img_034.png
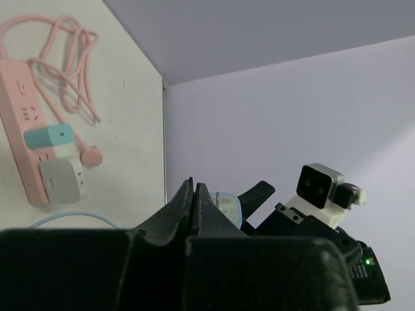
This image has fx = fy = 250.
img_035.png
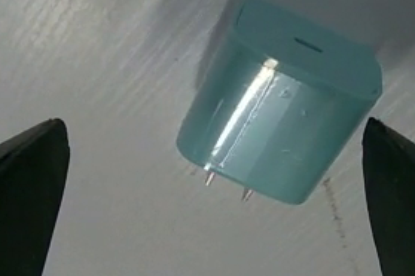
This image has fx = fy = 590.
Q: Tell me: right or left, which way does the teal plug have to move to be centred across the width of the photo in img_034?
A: right
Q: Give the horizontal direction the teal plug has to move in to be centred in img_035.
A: left
